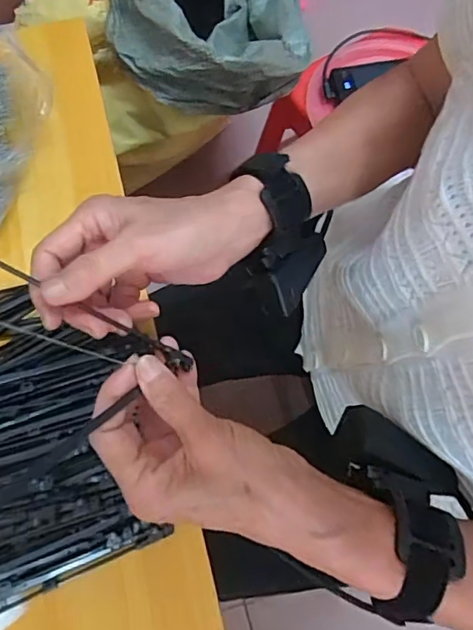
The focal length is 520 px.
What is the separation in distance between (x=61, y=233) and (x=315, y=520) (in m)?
0.191

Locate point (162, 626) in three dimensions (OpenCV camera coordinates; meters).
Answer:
(-0.051, 0.190, 0.376)

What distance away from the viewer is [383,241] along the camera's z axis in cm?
31.1

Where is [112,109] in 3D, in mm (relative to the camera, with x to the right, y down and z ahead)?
(-166, -276, 636)

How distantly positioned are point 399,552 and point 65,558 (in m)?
0.210

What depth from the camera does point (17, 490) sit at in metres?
0.364

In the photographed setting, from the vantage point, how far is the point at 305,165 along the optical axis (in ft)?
1.075

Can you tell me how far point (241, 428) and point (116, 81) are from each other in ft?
1.660

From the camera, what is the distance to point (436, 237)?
26.4 centimetres

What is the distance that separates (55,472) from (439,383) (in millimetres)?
248

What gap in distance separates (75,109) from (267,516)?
0.517 m

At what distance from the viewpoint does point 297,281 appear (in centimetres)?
35.0

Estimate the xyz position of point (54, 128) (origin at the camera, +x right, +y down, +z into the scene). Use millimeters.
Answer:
(-167, -173, 436)

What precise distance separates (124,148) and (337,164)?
1.311 ft

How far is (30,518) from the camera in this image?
359 millimetres

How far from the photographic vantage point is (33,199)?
18.02 inches

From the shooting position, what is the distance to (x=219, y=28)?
67.8cm

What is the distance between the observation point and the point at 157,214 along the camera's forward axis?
0.280 m
